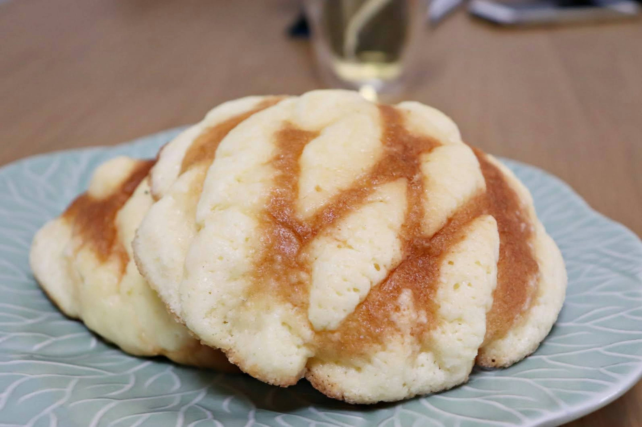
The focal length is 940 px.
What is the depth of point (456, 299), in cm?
22.1
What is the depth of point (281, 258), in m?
0.223
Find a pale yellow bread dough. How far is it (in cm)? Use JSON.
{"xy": [110, 284], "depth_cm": 24.9}
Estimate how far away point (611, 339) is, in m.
0.231
